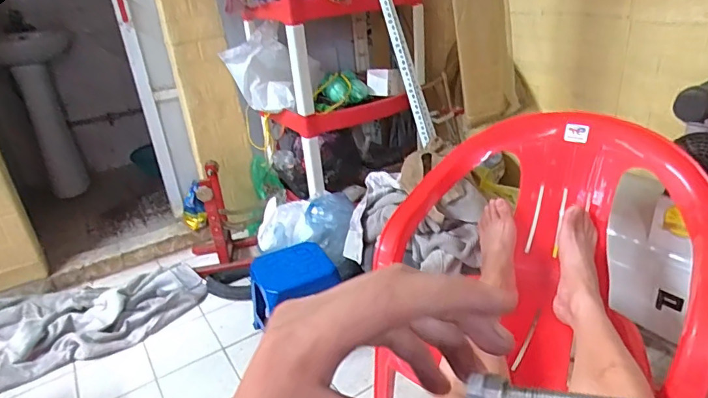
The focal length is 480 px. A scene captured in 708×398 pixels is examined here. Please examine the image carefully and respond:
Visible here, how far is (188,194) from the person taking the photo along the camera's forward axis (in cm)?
176.6

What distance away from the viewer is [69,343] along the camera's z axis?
1347mm

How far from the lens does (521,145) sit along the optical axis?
963 millimetres

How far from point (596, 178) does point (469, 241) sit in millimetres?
393

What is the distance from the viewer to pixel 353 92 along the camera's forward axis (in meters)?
1.521

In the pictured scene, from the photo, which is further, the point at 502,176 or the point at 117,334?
the point at 502,176

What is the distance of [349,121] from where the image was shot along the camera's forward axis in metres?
1.505

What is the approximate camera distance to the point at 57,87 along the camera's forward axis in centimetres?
178.1

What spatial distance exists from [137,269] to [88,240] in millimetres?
314

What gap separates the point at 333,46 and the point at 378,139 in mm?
447

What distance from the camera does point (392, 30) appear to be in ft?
4.502

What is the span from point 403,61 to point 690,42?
704 millimetres

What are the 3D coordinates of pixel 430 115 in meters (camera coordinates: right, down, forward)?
(0.241, -0.264, 1.501)

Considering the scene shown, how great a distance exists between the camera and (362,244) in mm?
1361

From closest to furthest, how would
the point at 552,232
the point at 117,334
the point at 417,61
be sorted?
the point at 552,232
the point at 117,334
the point at 417,61

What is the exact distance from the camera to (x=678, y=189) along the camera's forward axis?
2.571 feet

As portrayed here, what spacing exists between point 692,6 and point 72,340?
1.795 meters

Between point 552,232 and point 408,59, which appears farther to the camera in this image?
point 408,59

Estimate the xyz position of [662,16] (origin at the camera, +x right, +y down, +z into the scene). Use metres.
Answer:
(0.732, -0.432, 1.131)

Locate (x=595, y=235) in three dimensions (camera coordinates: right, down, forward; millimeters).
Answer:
(462, 69, 911)

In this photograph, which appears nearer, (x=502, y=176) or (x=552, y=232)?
(x=552, y=232)

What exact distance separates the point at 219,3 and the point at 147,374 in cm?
110.4

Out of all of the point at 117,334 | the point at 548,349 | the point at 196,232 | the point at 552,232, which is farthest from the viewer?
the point at 196,232
